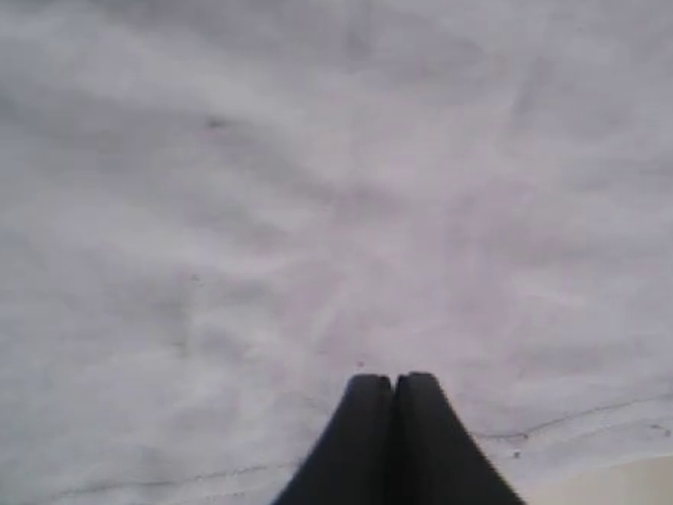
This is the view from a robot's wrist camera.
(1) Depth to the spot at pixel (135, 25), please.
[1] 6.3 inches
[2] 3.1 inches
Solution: 1
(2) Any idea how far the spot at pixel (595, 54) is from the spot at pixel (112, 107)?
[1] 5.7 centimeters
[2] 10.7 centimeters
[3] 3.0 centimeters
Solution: 2
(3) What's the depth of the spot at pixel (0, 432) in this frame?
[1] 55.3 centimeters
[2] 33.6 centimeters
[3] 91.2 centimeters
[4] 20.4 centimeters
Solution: 4
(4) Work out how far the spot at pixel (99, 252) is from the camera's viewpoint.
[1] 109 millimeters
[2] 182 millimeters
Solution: 2
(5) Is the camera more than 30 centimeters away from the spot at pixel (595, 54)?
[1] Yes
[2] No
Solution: 2
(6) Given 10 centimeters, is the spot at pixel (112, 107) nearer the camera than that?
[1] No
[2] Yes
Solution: 1
